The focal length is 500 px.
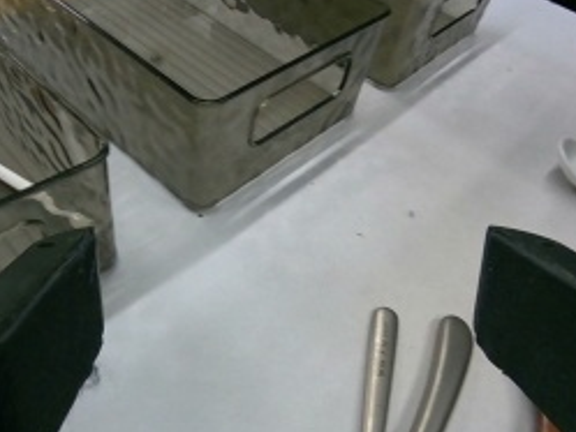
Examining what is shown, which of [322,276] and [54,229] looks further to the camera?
[322,276]

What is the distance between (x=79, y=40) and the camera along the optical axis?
0.262 m

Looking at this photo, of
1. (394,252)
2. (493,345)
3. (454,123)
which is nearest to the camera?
(493,345)

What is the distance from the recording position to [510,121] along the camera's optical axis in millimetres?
383

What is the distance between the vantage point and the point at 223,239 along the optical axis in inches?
10.57

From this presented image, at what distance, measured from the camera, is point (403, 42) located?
0.354 meters

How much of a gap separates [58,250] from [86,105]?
24.0cm

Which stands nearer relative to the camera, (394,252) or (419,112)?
(394,252)

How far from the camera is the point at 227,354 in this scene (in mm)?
227

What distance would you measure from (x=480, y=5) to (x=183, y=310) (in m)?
0.352

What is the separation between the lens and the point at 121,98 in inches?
10.33

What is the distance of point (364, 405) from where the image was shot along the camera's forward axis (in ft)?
0.729

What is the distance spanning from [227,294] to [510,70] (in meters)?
0.323

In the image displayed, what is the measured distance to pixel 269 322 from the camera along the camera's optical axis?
0.793 ft

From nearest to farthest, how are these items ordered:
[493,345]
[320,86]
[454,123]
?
[493,345] < [320,86] < [454,123]

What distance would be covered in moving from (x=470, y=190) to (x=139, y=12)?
0.284 metres

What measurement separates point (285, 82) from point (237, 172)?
0.055 m

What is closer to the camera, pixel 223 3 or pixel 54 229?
pixel 54 229

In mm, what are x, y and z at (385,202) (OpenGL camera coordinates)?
(58, 8, -307)

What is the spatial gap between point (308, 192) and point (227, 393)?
0.130 metres

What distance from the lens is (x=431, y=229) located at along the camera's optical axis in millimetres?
299

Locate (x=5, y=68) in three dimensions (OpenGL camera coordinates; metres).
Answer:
(-0.138, 0.072, -0.234)

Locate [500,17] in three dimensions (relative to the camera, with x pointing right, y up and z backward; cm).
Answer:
(20.1, 18.9, -49.2)
